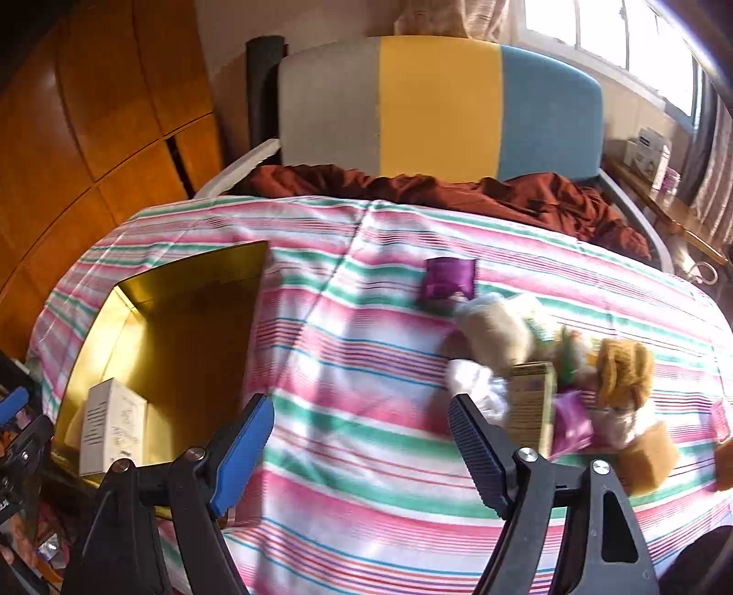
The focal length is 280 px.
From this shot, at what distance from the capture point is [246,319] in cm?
29.1

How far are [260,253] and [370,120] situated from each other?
28.48 inches

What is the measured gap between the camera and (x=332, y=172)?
0.515 meters

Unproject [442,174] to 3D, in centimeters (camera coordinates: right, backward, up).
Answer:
(26.3, -79.0, 46.5)

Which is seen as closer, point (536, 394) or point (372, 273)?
point (536, 394)

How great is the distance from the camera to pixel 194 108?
2.788 ft

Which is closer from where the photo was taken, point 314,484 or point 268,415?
point 268,415

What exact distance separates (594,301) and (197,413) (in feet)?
1.551

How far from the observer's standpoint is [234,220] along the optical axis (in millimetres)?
437

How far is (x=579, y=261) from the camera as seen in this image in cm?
31.5

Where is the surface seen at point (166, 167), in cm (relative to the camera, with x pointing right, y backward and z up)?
(-81.8, -85.2, 64.1)

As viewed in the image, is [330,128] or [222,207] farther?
[330,128]

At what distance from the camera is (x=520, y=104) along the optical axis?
552 mm

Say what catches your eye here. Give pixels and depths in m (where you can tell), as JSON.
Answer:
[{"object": "printed carton", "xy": [531, 402], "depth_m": 0.167}, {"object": "orange plush", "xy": [625, 371]}, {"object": "beige plush", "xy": [494, 329], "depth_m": 0.212}, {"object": "tan block", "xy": [650, 457]}, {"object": "crumpled rust-red blanket", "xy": [458, 192], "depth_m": 0.396}, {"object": "purple sachet", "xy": [447, 279], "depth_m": 0.264}]

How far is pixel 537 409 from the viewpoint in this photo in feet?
0.531

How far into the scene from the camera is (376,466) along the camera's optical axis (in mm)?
188

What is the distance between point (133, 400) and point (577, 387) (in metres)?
0.416

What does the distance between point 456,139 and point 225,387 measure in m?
0.875
